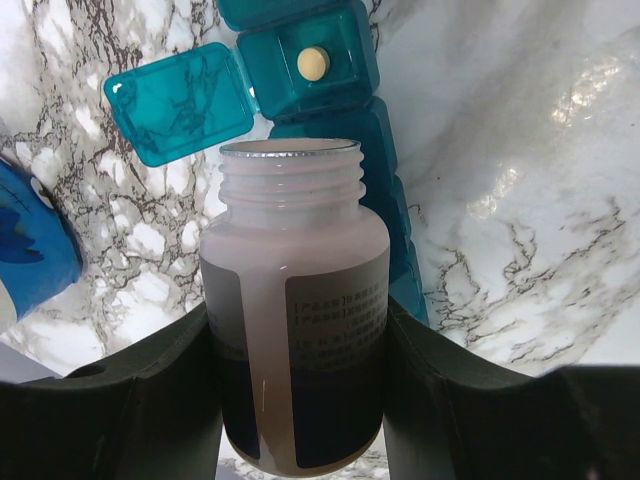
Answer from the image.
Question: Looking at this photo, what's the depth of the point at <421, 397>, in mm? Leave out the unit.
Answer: 66

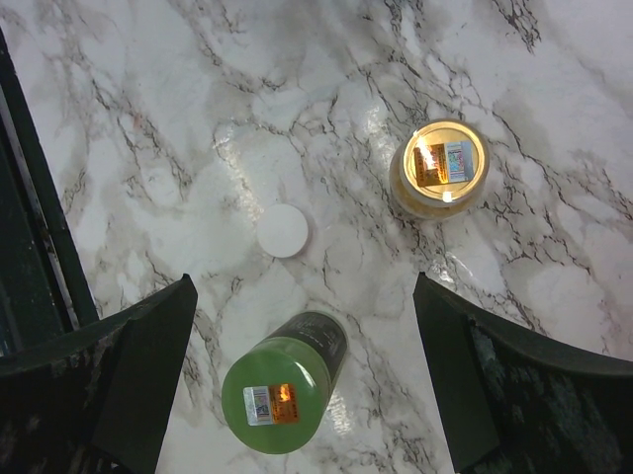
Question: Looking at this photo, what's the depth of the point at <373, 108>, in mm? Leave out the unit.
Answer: 276

